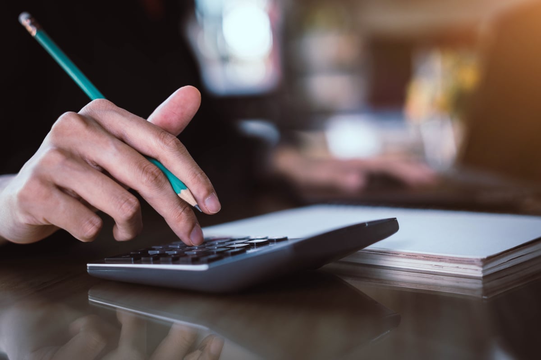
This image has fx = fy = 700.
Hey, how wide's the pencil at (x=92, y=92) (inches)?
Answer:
0.3
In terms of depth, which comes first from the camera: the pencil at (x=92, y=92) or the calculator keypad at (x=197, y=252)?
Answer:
calculator keypad
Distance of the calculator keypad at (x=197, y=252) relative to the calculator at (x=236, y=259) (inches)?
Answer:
1.2
